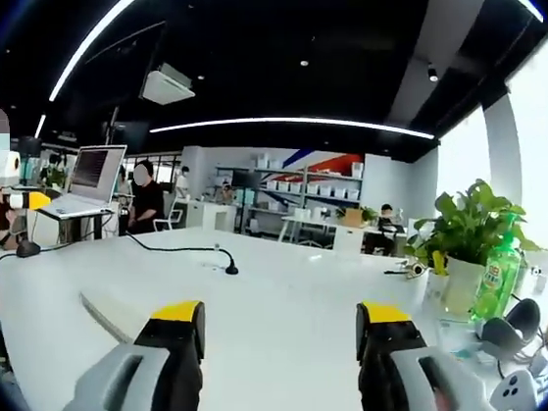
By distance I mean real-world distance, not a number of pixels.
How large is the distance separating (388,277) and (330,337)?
0.455 metres

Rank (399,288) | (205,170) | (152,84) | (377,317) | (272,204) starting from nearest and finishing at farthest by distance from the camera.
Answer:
1. (377,317)
2. (399,288)
3. (152,84)
4. (272,204)
5. (205,170)

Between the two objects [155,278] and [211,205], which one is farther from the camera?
[211,205]

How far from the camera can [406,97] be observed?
2.314 meters

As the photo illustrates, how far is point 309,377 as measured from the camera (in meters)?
0.195

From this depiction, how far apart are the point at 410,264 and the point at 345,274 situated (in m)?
0.282

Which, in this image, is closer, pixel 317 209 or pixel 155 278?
pixel 155 278

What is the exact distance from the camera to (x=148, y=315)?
27.0cm

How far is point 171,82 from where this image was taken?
238.6 centimetres

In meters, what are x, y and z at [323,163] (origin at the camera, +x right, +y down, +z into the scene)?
(1.240, -1.079, 5.105)

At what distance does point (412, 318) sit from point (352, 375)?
245mm

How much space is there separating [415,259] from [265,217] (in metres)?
4.855

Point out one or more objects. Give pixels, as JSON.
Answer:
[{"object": "cutlery case", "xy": [107, 315]}]

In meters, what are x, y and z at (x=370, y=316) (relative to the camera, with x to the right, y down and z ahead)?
(0.047, 0.055, 0.084)

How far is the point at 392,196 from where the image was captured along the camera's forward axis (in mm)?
4427

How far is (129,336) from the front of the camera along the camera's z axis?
0.652 ft

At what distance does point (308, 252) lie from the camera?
92.9 cm

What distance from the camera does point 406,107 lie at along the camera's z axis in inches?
101.83
